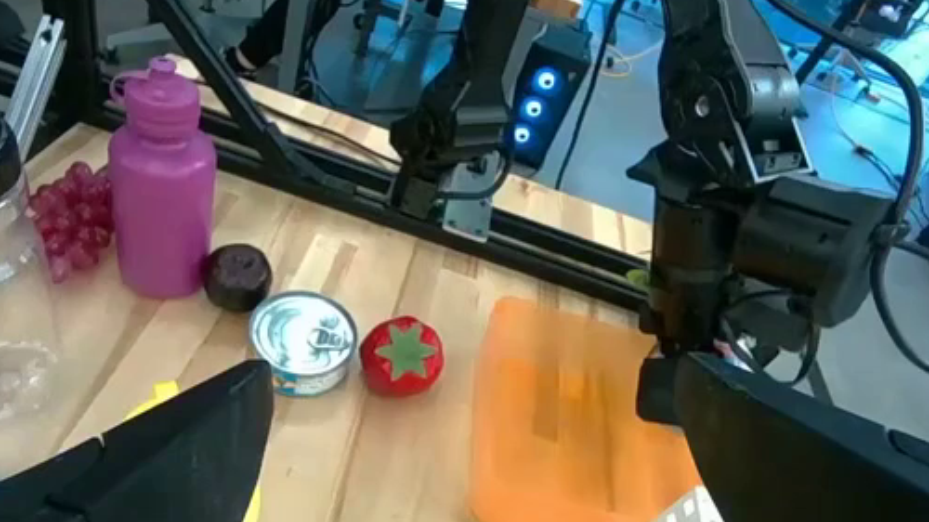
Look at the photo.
From where the picture was taken, the small can at (300, 326) is about four hundred eighty-one millimetres away.
Compared with the fingertips, the small can at (300, 326) sits off to the side by one hundred sixteen millimetres left.
